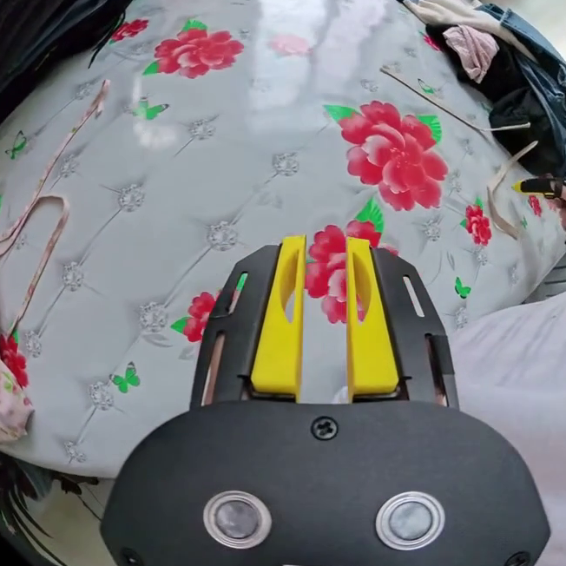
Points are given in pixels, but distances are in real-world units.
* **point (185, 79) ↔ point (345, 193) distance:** 422 mm
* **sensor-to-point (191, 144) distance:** 380 mm
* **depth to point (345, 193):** 405 mm
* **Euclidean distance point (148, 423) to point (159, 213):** 336 mm
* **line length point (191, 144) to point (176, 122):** 64 mm
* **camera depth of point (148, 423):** 343 mm
